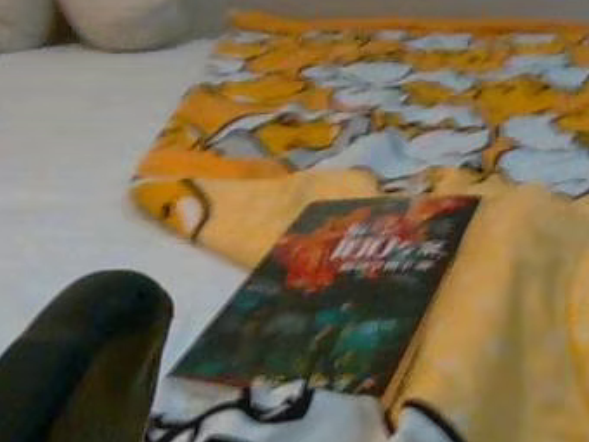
From the lens, the spot at (279, 401) is about 282 millimetres away.
Relative to the spot at (4, 290), the spot at (233, 97) is further back by 381 millimetres.
Seen from the camera, the spot at (267, 392) lies at a depth of 288 millimetres.
The spot at (343, 143) has a depth from the camera of 734 millimetres.
Ranking the spot at (307, 371) and the spot at (328, 54) by depth, the farther comes out as the spot at (328, 54).
